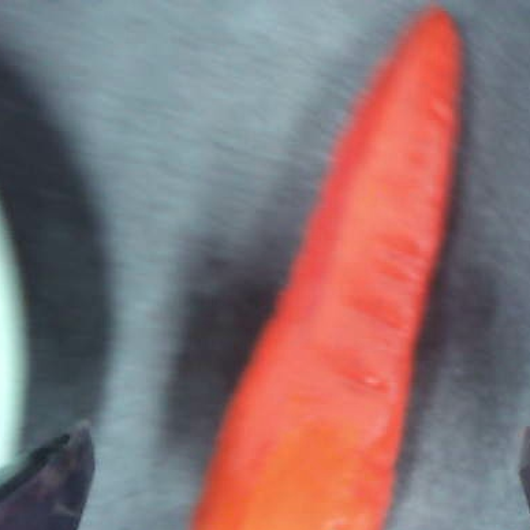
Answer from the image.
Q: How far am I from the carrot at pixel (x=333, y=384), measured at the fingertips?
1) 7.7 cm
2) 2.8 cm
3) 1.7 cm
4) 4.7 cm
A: 3
